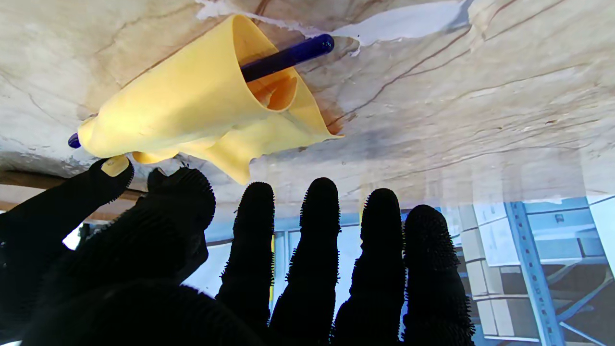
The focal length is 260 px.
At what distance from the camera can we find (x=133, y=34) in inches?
3.58

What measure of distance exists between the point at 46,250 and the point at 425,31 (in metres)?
0.19

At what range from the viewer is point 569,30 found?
0.09 m

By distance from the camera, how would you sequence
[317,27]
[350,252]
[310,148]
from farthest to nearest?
1. [350,252]
2. [310,148]
3. [317,27]

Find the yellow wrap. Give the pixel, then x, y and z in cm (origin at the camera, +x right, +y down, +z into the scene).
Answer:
[191, 103], at (-3.8, -2.8, 9.2)

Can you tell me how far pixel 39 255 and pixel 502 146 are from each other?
278 millimetres

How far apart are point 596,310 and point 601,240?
8.0cm

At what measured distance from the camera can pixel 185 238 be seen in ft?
0.21

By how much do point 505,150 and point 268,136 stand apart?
0.546 ft

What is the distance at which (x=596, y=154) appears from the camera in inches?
7.48

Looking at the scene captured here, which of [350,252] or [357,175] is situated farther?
[350,252]

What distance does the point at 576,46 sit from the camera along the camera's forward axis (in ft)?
0.30

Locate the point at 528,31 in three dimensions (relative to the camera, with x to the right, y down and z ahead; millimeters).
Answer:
(76, -50, 86)

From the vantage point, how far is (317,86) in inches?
4.63

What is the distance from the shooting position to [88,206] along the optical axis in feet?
0.47

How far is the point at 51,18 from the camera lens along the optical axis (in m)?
0.08

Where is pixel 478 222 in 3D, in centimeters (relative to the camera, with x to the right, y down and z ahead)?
(25.6, 5.8, 37.6)

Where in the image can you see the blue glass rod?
(288, 55)

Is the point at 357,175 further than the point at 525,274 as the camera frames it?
No
